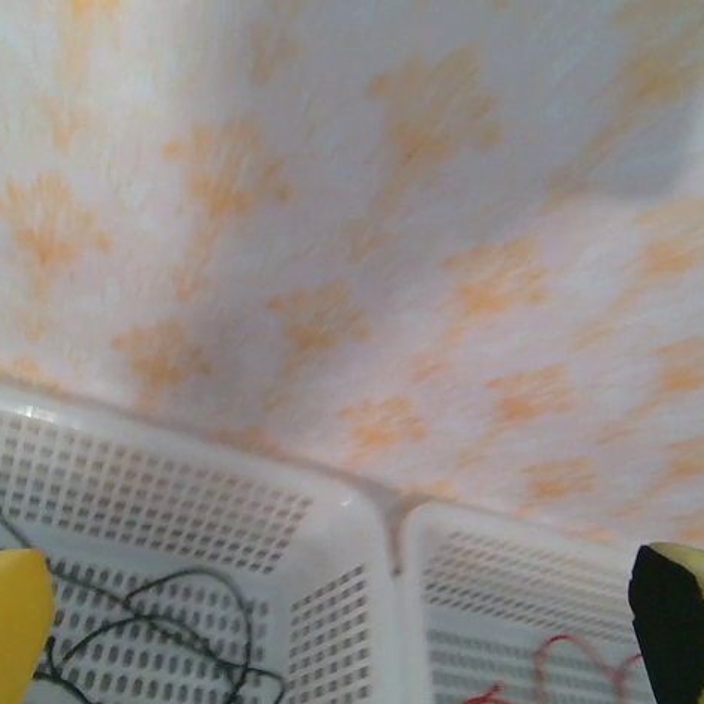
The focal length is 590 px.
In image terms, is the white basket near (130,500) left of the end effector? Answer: yes
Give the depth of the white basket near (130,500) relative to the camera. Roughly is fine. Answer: In this image, the depth of the white basket near (130,500) is roughly 400 mm.
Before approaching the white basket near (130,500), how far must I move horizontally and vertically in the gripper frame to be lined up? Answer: Aligning the claw with the white basket near (130,500) in the end effector's frame takes 141 mm to the left and 189 mm down.
